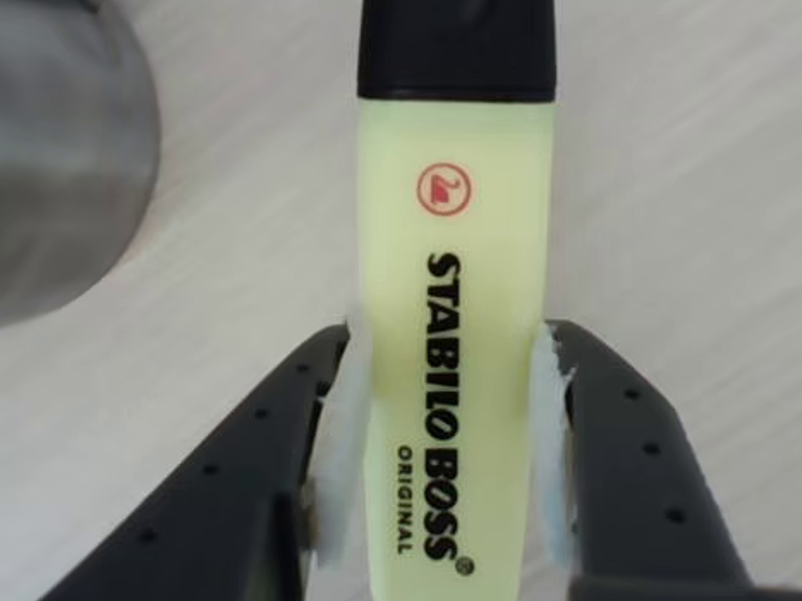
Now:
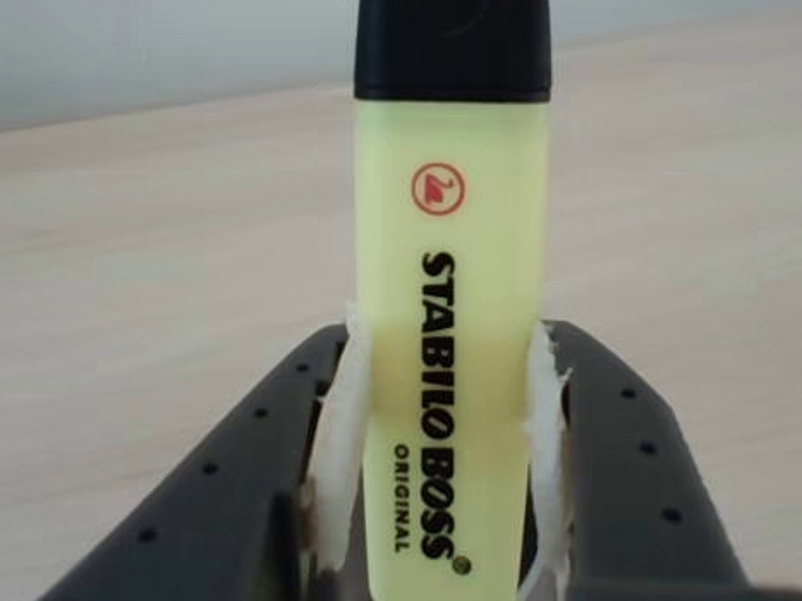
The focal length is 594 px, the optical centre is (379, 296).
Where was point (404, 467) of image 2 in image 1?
moved
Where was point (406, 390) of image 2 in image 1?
moved
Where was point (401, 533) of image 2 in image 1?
moved
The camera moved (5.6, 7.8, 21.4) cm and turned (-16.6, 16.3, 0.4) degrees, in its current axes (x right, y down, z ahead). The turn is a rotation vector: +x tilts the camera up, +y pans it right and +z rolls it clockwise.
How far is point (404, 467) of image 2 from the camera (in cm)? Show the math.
Same point in image 1: it moved, so can't triangulate
Depth by eye ~ 12.9 cm
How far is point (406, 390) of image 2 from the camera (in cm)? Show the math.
Same point in image 1: it moved, so can't triangulate
Depth by eye ~ 12.4 cm
